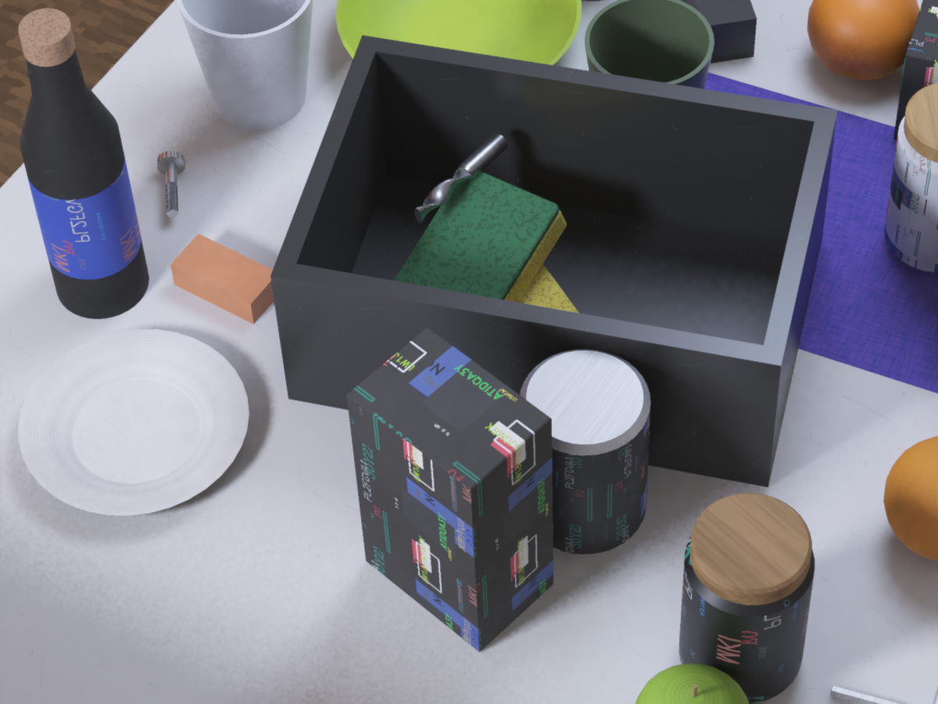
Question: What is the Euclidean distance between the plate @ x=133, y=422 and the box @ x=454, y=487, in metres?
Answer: about 0.30 m

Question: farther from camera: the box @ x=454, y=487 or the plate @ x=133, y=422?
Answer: the plate

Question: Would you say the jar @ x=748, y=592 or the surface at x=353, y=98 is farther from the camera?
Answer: the surface at x=353, y=98

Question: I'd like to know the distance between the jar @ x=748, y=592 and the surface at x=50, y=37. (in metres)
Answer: about 0.50 m

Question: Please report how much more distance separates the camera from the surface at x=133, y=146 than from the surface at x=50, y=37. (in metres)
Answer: about 0.26 m

